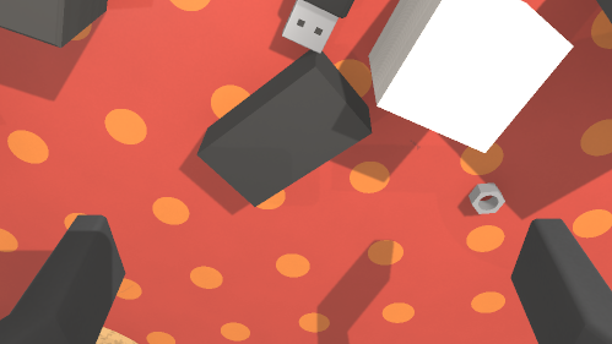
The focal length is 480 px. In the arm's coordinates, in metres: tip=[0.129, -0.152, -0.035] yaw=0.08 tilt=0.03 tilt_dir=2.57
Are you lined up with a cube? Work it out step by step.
Cube: at (461, 55)
Spot straight below the gripper: (319, 145)
Offset right in the picture ≈ 0.033 m
Offset up in the picture ≈ 0.044 m
Picture right, in the arm's axes = (cos(yaw), sin(yaw)) = (cos(0.08), sin(0.08)) = (0.997, 0.080)
Picture up, in the arm's axes = (-sin(yaw), cos(yaw)) = (-0.080, 0.997)
Move = offset right * picture right + offset up * picture up = 0.033 * (0.997, 0.080) + 0.044 * (-0.080, 0.997) = (0.029, 0.047) m
Goal = tip + move = (0.129, -0.152) + (0.029, 0.047) = (0.158, -0.105) m
Length of the move = sqrt(0.029^2 + 0.047^2) = 0.055 m
Lined up (within 0.02 m)? 0.055 >= 0.02, so no
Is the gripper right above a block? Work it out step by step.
Block: at (286, 129)
Spot straight below the gripper: (319, 145)
Offset right in the picture ≈ -0.009 m
Offset up in the picture ≈ 0.015 m
Picture right, in the arm's axes = (cos(yaw), sin(yaw)) = (cos(0.08), sin(0.08)) = (0.997, 0.080)
Picture up, in the arm's axes = (-sin(yaw), cos(yaw)) = (-0.080, 0.997)
Move = offset right * picture right + offset up * picture up = -0.009 * (0.997, 0.080) + 0.015 * (-0.080, 0.997) = (-0.010, 0.014) m
Goal = tip + move = (0.129, -0.152) + (-0.010, 0.014) = (0.119, -0.138) m
Length of the move = sqrt((-0.010)^2 + 0.014^2) = 0.017 m
Lined up (within 0.02 m)? 0.017 < 0.02, so yes
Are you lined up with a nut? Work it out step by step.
Nut: at (488, 203)
Spot straight below the gripper: (319, 145)
Offset right in the picture ≈ 0.060 m
Offset up in the picture ≈ -0.023 m
Picture right, in the arm's axes = (cos(yaw), sin(yaw)) = (cos(0.08), sin(0.08)) = (0.997, 0.080)
Picture up, in the arm's axes = (-sin(yaw), cos(yaw)) = (-0.080, 0.997)
Move = offset right * picture right + offset up * picture up = 0.060 * (0.997, 0.080) + (-0.023) * (-0.080, 0.997) = (0.062, -0.018) m
Goal = tip + move = (0.129, -0.152) + (0.062, -0.018) = (0.191, -0.170) m
Length of the move = sqrt(0.062^2 + (-0.018)^2) = 0.065 m
Lined up (within 0.02 m)? 0.065 >= 0.02, so no
